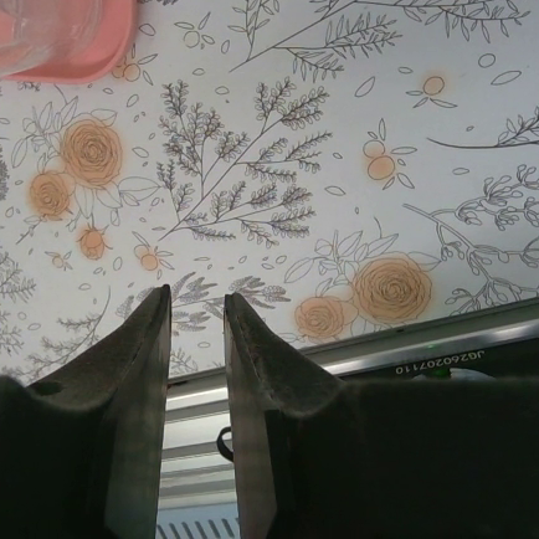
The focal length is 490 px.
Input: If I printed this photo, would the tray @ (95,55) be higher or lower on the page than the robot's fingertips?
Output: higher
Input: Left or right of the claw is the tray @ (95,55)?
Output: left
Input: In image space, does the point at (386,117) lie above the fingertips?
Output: yes
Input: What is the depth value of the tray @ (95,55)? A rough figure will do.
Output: approximately 26 cm
